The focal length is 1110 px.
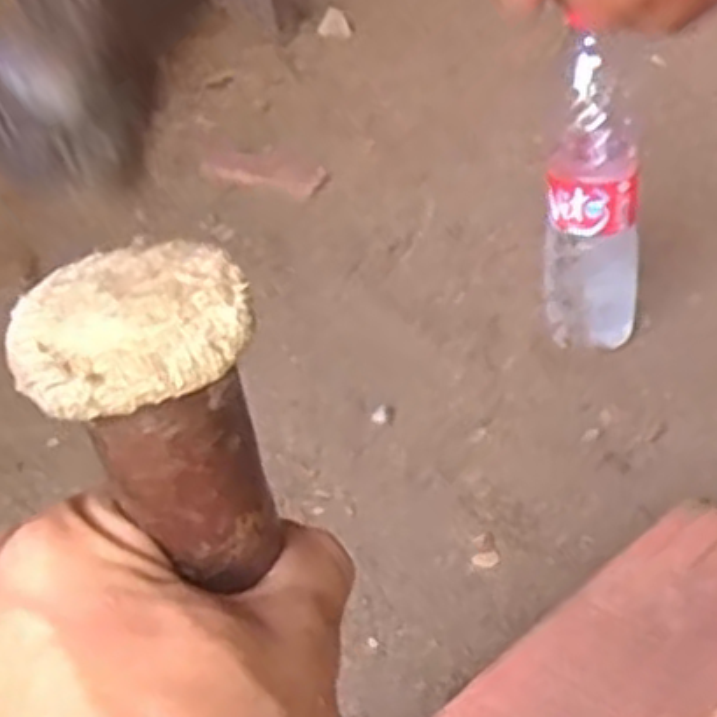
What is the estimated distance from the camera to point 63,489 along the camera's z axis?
715 mm

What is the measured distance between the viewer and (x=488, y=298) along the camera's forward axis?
85.5cm

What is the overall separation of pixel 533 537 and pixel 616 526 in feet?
0.159

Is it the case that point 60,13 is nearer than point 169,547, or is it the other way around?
point 60,13

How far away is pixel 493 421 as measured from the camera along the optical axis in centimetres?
71.5

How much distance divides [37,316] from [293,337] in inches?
24.06

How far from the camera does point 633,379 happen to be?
2.414ft

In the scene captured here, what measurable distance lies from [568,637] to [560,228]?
32.7 cm

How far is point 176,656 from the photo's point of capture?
21.6 cm

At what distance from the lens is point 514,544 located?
614 millimetres

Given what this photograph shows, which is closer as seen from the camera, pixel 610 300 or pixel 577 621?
pixel 577 621

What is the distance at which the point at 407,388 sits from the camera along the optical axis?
765mm

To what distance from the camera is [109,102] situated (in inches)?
7.82

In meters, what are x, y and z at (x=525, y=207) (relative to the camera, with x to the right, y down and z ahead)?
(0.146, -0.128, 0.974)

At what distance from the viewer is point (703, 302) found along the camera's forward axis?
0.819 metres

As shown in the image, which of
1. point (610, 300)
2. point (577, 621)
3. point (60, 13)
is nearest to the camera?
point (60, 13)

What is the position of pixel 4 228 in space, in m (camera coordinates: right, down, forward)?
(-0.274, -0.097, 0.943)

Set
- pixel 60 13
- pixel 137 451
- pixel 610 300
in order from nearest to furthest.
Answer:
pixel 60 13 < pixel 137 451 < pixel 610 300

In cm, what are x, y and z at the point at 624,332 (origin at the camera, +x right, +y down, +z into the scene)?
(18.8, -1.8, 77.5)

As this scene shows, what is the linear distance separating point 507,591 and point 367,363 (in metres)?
0.256

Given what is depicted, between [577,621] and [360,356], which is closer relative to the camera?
[577,621]

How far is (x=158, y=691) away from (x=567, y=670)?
0.298 metres

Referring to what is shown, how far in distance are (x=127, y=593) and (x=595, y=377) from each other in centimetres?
55.9
